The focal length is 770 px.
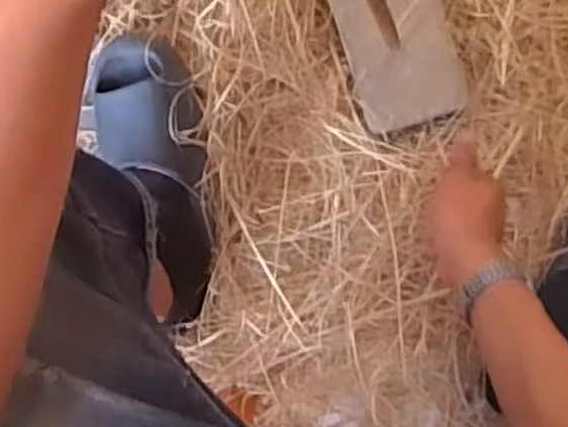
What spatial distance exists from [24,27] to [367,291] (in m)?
0.554

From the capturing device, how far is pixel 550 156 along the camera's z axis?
0.797 metres

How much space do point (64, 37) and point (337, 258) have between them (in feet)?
1.837

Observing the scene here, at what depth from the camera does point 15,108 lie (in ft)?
0.950

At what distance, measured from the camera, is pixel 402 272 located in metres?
0.788

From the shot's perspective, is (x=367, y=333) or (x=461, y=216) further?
(x=367, y=333)

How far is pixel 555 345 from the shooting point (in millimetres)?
531

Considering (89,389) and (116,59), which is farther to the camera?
(116,59)

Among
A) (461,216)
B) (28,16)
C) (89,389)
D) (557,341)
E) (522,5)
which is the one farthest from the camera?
(522,5)

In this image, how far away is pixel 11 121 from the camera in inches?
11.47

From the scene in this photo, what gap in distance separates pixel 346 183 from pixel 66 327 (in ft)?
1.489

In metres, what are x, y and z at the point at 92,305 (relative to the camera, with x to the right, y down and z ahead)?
(-0.103, 0.049, 0.417)

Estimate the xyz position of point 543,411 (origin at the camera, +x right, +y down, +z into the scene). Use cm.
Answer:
(16.7, 12.7, 51.0)

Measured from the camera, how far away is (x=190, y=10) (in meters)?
0.809

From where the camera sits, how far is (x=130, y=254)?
0.650m

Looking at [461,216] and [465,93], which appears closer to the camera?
[461,216]

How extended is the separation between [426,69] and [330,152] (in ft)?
0.428

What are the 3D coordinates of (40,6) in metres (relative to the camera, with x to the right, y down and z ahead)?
(-0.089, -0.076, 0.277)

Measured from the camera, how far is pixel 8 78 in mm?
284

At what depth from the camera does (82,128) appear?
0.877 metres

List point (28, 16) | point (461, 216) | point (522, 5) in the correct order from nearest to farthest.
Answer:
point (28, 16) < point (461, 216) < point (522, 5)

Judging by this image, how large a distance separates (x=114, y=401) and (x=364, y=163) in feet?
1.449

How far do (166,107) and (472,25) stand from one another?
0.328 m
